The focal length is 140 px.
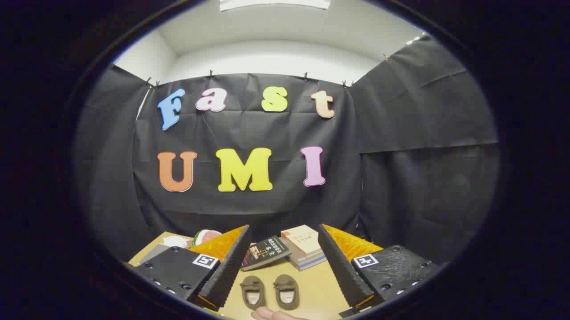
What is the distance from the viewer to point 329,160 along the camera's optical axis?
1.04 meters

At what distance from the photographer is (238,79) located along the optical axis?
1.00m

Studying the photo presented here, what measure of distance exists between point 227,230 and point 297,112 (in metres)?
1.13

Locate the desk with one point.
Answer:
[320, 284]

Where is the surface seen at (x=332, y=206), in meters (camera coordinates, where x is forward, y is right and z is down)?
(1.005, 0.327, 0.381)

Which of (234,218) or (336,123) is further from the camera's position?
(336,123)

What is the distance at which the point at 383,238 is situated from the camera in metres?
0.67

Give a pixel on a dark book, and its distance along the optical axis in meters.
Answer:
[264, 252], 0.539 meters

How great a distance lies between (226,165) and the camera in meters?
0.89

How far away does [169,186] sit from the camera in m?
0.75

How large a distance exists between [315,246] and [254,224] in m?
0.48

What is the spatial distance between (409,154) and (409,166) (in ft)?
0.28

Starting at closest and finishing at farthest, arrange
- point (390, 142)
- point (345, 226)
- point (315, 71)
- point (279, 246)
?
point (279, 246)
point (390, 142)
point (345, 226)
point (315, 71)

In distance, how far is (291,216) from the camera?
0.93 meters

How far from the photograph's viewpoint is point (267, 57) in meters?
1.12

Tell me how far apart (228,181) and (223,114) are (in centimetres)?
56.1

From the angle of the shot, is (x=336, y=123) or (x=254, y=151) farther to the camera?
(x=336, y=123)

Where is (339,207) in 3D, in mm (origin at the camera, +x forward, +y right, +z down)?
(1005, 387, 395)

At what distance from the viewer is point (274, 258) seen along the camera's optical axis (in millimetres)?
489
